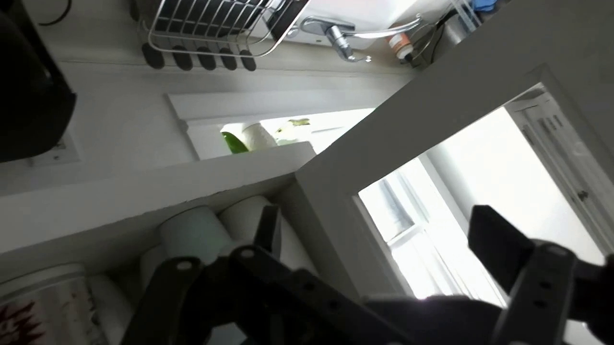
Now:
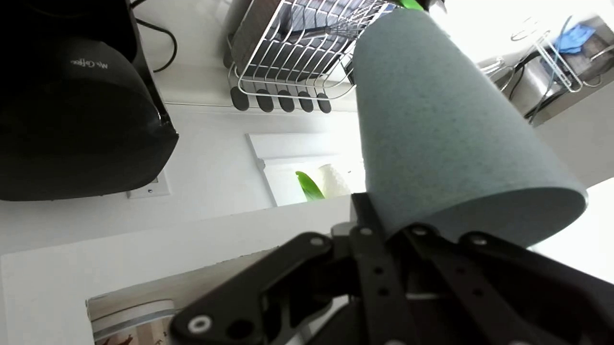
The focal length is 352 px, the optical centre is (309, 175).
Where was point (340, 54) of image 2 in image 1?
[261, 8]
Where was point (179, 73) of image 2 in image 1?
[79, 27]
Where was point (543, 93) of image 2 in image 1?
hidden
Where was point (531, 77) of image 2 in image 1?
[451, 35]
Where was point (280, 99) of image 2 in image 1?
[199, 57]
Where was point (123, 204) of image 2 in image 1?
[26, 173]
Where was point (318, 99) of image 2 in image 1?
[242, 57]
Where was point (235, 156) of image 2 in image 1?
[154, 118]
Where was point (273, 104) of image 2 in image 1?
[192, 61]
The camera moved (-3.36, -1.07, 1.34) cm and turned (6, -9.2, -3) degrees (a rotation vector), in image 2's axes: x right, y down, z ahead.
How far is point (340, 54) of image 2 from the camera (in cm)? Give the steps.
Match in image 1: (261, 8)
Lens distortion: small
With the camera's turn undone = (261, 8) rotated by (-6, 9.2, 3) degrees = (326, 51)
Disparity in x = 326 - 340 = -14 px
Pixels from centre = 326 - 309 = 17 px
Depth = (focal length · move right - pixels from centre · move ahead) / disparity = (352 · (-3.36) - 17 · 1.34) / (-14) = (-1182.72 - 22.78) / (-14) = -1205.5 / (-14) = 86.1 cm
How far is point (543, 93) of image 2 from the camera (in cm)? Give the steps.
Match in image 1: hidden, so can't triangulate
Depth ≈ 141.3 cm
